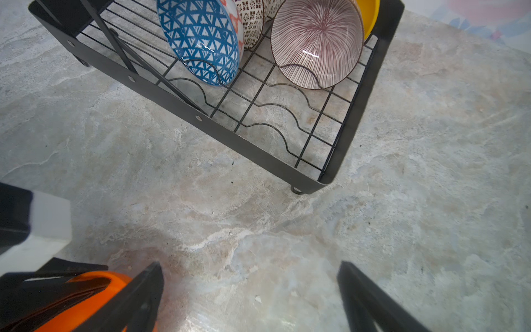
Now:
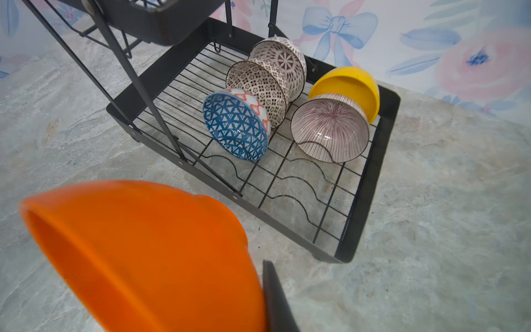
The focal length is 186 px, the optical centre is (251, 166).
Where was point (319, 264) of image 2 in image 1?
[298, 198]
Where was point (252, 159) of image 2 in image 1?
[224, 83]
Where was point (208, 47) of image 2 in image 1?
out of view
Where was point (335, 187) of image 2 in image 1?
[320, 116]
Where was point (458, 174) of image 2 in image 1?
[456, 106]
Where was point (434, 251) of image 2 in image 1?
[422, 184]
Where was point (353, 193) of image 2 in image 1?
[339, 121]
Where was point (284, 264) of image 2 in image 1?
[260, 199]
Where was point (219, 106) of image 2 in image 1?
[181, 11]
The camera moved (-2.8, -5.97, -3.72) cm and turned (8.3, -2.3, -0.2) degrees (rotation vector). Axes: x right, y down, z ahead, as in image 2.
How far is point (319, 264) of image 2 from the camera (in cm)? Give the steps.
In image 1: (298, 198)
Lens distortion: small, but non-square pixels can throw off triangulation
Depth ≈ 27.3 cm
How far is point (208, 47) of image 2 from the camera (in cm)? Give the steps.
In image 1: out of view, so can't triangulate
Depth ≈ 45.8 cm
